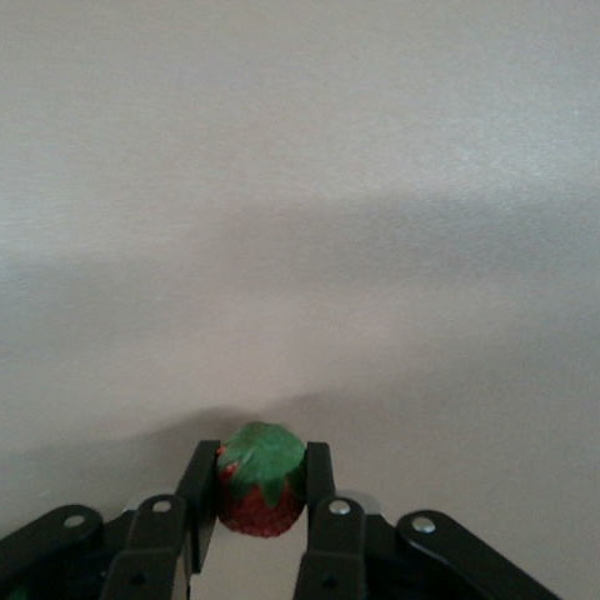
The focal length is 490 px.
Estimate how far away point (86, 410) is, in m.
0.17
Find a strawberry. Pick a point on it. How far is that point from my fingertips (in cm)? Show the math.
Where the fingertips would meet: at (262, 488), depth ≈ 16.4 cm
Strawberry: at (260, 480), depth ≈ 13.7 cm
Forward = object depth - fingertip depth = 13.7 - 16.4 = -2.7 cm
Right of the fingertips ≈ 0.1 cm
Down from the fingertips ≈ -1.2 cm
Straight-line distance = sqrt(forward^2 + right^2 + down^2) = sqrt((-2.7)^2 + 0.1^2 + (-1.2)^2) = 3.0 cm
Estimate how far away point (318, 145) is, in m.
0.17
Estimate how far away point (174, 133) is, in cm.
16.0
